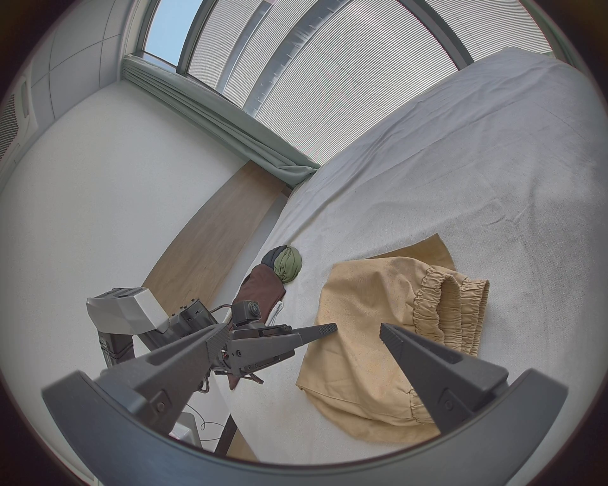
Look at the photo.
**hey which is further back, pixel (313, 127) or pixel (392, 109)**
Pixel (313, 127).

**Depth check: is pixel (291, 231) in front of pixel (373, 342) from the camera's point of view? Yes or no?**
No.

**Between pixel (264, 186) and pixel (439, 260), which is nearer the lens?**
Pixel (439, 260).

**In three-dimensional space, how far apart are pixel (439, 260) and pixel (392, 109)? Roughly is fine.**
114 cm.

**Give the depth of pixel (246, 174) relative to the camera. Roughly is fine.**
123 cm.

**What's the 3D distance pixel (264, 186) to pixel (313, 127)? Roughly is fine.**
60 cm.

